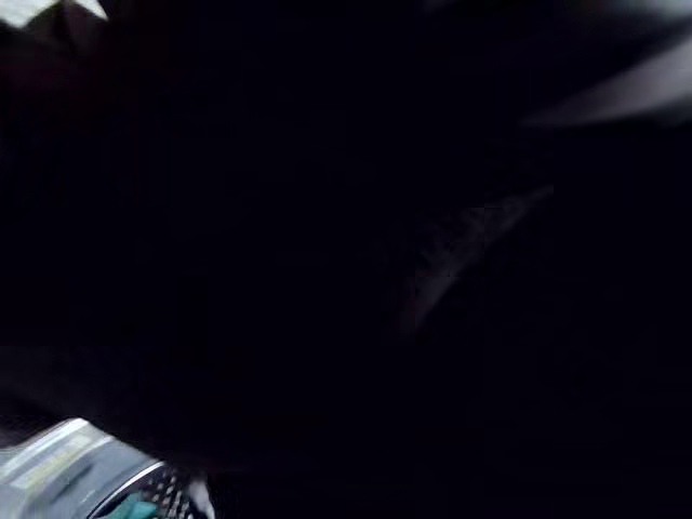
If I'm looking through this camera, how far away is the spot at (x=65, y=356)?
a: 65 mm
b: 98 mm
a
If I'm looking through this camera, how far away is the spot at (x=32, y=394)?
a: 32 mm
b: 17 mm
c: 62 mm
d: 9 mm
c
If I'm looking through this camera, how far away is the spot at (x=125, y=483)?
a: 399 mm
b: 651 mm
a
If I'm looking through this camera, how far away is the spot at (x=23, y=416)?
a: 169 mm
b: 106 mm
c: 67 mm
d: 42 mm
a
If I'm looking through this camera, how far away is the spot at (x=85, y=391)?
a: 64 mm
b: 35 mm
a
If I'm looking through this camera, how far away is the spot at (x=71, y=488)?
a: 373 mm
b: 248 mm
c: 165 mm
a
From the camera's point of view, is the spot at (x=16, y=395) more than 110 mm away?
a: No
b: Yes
a
